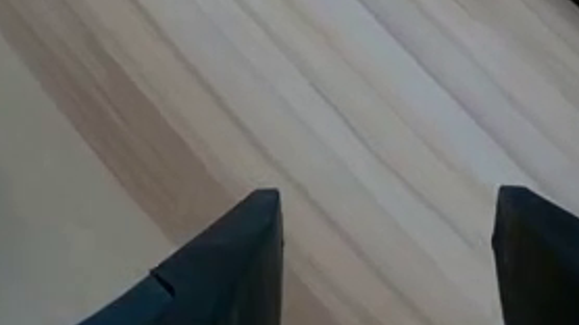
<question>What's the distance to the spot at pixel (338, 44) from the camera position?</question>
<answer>11.4 inches or so.</answer>
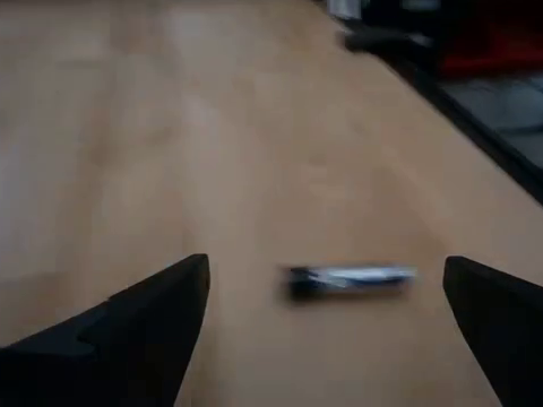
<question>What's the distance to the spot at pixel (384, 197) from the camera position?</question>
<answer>6.5 inches or so.</answer>
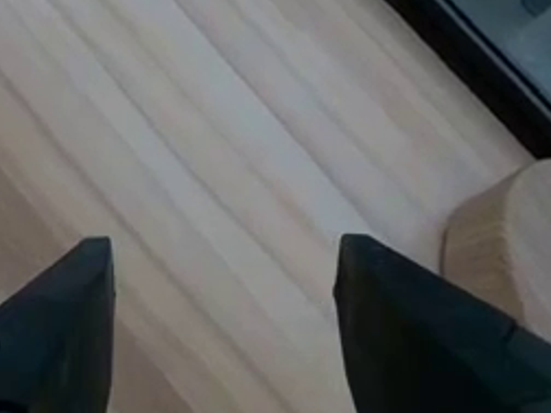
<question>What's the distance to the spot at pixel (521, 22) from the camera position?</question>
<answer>95.0 inches or so.</answer>
